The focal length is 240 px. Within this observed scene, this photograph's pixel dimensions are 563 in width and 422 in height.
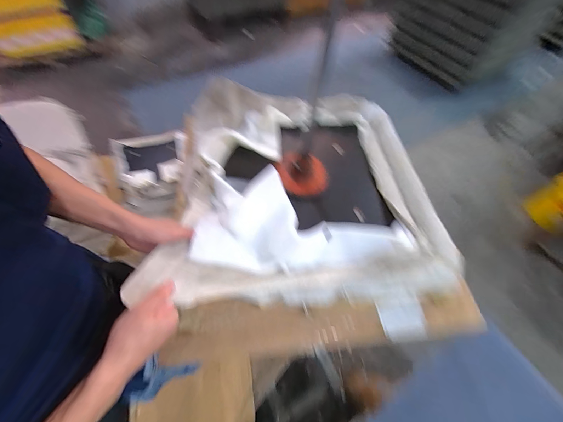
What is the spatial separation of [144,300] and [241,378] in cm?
104.8

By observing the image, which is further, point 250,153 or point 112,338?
point 250,153

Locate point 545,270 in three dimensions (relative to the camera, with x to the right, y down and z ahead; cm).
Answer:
(176.0, 39.6, 159.3)

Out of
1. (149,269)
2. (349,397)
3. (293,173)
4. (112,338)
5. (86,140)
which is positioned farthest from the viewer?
(86,140)

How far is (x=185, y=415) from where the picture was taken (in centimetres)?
107.2

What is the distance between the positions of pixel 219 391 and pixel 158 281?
105.8 centimetres

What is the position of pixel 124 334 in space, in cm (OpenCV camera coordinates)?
(-19.4, 15.2, 29.5)

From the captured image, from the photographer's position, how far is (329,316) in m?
0.511

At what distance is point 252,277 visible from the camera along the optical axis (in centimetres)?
42.2

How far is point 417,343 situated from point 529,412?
28.0 centimetres

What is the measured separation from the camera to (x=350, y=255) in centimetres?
50.5

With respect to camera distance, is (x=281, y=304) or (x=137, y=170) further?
(x=137, y=170)

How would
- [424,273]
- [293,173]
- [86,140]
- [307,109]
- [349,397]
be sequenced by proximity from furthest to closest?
[86,140]
[349,397]
[307,109]
[293,173]
[424,273]

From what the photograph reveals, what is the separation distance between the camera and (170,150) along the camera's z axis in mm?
1692

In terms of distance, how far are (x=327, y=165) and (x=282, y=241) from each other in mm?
340

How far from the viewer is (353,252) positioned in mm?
506

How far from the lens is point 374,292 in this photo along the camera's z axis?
48.5cm

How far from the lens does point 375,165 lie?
0.679 m

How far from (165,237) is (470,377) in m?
0.949

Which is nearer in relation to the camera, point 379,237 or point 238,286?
point 238,286

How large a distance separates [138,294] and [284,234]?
0.265 meters

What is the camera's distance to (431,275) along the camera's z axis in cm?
49.1

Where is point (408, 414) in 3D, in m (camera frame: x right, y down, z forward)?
(0.389, 0.624, 0.731)
